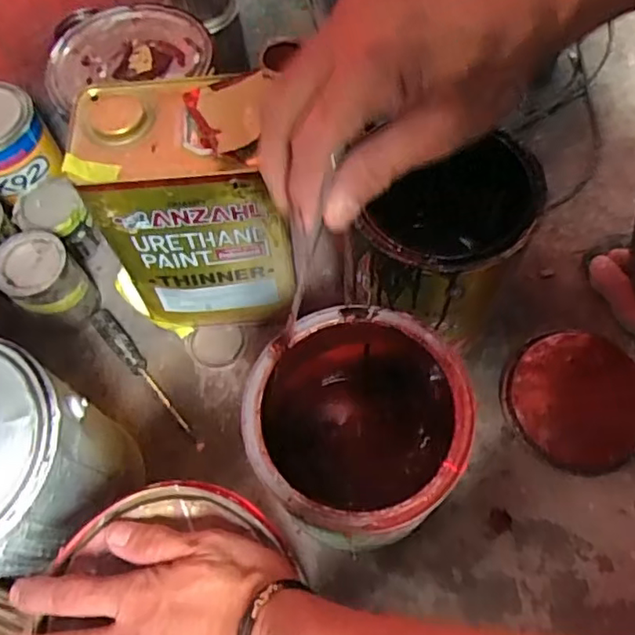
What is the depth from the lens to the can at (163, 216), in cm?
57.2
